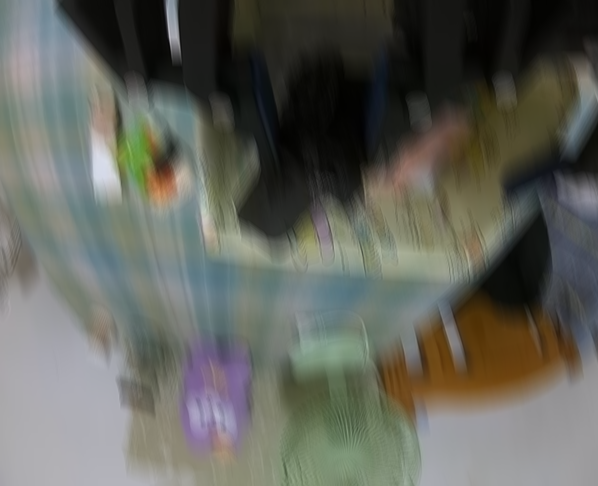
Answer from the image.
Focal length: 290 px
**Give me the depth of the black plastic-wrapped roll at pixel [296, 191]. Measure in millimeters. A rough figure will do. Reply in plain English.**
I'd estimate 111 mm.

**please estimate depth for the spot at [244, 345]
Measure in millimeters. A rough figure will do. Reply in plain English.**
About 506 mm.

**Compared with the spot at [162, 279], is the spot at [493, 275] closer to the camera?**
No

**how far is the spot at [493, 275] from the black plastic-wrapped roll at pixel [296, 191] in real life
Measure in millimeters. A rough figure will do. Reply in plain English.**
Roughly 766 mm.

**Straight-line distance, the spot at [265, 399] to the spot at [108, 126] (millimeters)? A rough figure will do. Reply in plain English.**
Roughly 570 mm in a straight line.

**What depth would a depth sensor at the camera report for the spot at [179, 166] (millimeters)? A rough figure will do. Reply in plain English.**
That's 214 mm.

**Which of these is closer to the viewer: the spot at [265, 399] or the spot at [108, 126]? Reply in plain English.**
It looks like the spot at [108, 126] is nearer.

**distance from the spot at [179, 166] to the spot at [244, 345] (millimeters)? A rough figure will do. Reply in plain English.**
Best guess: 384 mm.

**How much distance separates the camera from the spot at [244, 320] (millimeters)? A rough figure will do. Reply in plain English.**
I'd say 433 mm.

